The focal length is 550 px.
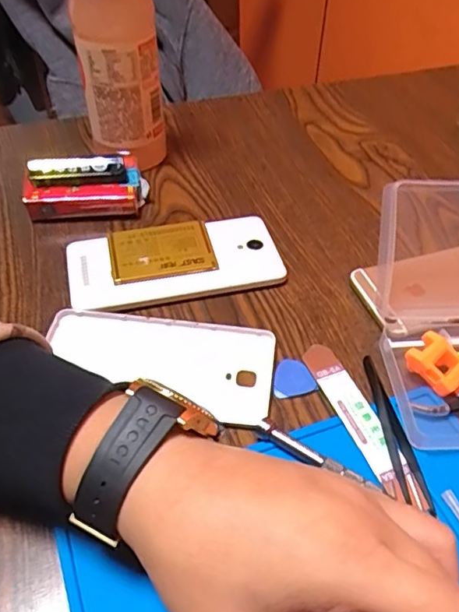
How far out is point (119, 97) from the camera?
0.452m

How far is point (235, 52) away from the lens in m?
0.963

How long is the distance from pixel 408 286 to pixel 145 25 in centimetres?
27.3

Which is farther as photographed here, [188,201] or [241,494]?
[188,201]

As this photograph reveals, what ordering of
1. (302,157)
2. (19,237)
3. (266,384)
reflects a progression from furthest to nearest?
(302,157) → (19,237) → (266,384)

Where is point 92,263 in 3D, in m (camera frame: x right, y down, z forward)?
(-0.098, -0.029, 0.397)

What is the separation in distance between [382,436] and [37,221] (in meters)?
0.310

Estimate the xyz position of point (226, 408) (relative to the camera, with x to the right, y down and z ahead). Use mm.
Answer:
(-2, 62, 321)

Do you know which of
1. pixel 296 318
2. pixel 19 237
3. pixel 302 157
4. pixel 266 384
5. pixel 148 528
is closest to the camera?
pixel 148 528

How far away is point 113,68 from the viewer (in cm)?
43.0

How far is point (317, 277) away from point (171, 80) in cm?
68.0

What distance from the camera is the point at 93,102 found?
0.469m

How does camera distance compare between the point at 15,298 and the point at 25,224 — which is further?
the point at 25,224

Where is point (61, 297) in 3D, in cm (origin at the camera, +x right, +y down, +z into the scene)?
(-11.9, -0.5, 39.1)

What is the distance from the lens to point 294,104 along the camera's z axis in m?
0.577

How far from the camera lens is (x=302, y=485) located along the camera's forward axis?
20.7cm

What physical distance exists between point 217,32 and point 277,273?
0.730 m

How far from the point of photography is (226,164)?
1.667 ft

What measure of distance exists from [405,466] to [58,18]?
87.6 cm

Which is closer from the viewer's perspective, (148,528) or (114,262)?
(148,528)

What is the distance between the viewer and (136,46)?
1.404 feet

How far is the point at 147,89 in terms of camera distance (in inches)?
17.93

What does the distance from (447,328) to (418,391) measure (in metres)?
0.054
